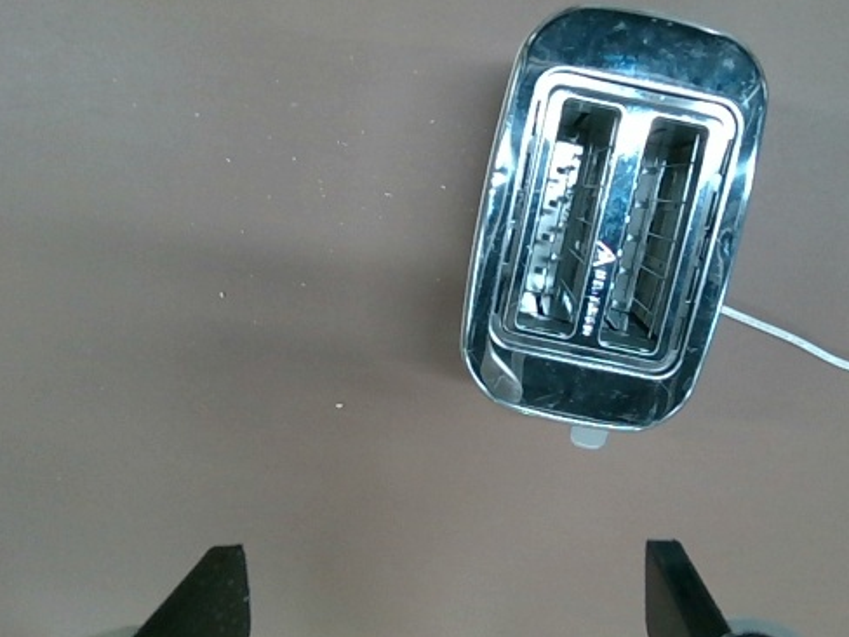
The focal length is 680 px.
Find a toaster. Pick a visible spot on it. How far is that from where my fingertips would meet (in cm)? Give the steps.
Where the fingertips would meet: pixel (446, 554), depth ≈ 16.4 cm
Toaster: pixel (618, 221), depth ≈ 39.9 cm
Ahead = object depth − fingertip depth = 39.9 − 16.4 = 23.5 cm
Right of the fingertips ≈ 8.6 cm
Down from the fingertips ≈ -11.1 cm
Distance = √(ahead² + right² + down²) = √(23.5² + 8.6² + (-11.1)²) = 27.4 cm
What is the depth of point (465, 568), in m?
0.636
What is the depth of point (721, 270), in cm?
40.2
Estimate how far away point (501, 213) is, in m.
0.402
